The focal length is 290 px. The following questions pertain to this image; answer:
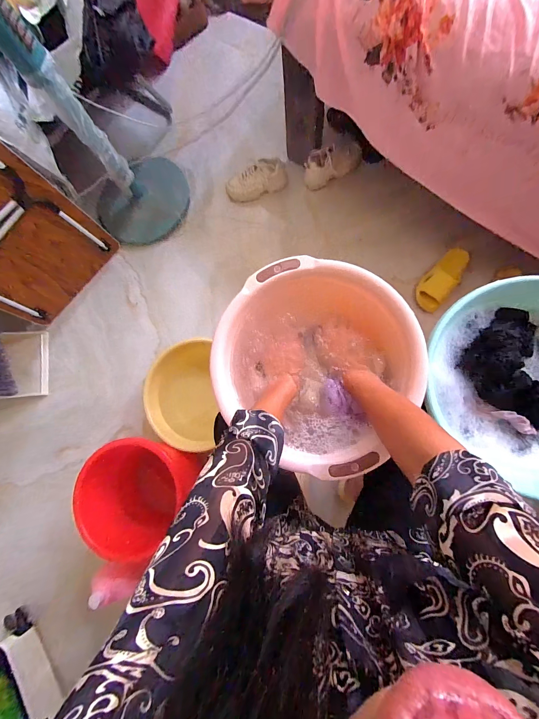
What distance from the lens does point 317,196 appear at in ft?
3.733

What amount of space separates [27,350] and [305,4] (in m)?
1.386

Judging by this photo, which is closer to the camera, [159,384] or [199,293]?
[159,384]

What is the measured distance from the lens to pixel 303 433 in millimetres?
515

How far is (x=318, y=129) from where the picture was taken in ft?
3.409

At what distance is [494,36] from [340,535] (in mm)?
947

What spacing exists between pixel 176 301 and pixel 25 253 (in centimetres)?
55.1

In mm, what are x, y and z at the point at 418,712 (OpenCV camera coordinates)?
(38, 90, 73)

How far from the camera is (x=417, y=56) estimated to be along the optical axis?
62.1cm

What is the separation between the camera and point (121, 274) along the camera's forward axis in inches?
47.76

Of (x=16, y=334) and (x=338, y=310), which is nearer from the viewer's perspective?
(x=338, y=310)

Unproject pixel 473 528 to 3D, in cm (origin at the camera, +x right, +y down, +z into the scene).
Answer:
(18.0, 14.9, 25.3)

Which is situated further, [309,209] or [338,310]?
[309,209]

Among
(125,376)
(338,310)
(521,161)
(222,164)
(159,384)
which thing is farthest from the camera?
(222,164)

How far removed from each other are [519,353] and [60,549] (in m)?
1.678

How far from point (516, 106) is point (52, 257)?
1.450 m

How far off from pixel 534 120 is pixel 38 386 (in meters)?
1.655

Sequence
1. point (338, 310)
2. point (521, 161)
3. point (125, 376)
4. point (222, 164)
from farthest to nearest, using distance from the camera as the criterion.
point (222, 164), point (125, 376), point (521, 161), point (338, 310)

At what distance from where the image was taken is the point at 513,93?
0.576 meters

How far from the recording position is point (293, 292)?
553 mm

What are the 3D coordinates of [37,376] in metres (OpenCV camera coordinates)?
(-0.918, 0.069, 1.134)

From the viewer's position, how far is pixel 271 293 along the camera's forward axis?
0.548 m

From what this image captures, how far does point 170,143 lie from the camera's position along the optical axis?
1.279 meters
